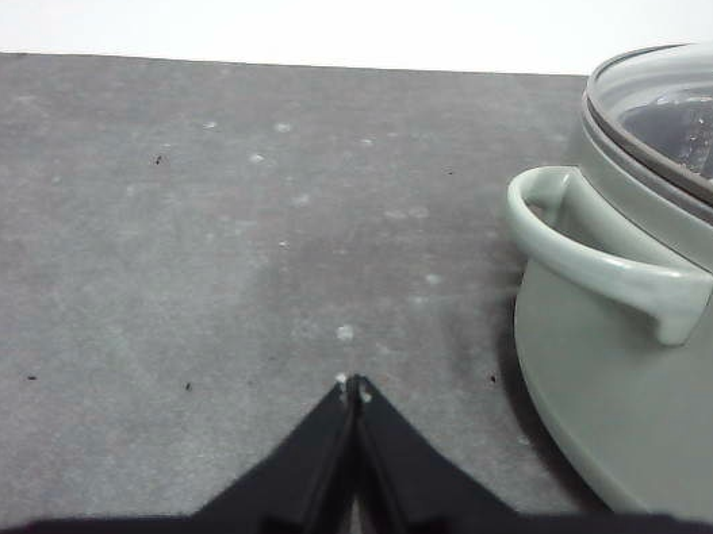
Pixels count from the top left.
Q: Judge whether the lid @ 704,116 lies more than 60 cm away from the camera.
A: no
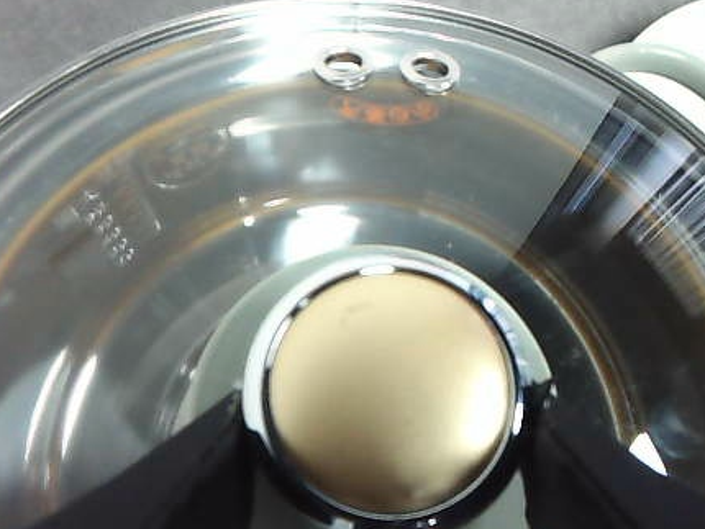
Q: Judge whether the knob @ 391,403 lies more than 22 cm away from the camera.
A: no
